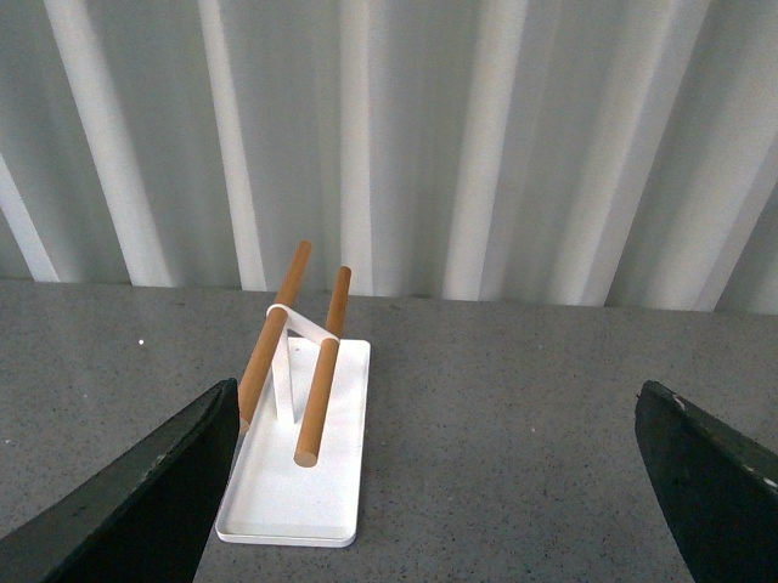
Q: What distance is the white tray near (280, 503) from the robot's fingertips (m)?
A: 0.345 m from the fingertips.
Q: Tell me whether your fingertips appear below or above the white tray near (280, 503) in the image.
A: The fingertips appear above the white tray near (280, 503) in the image.
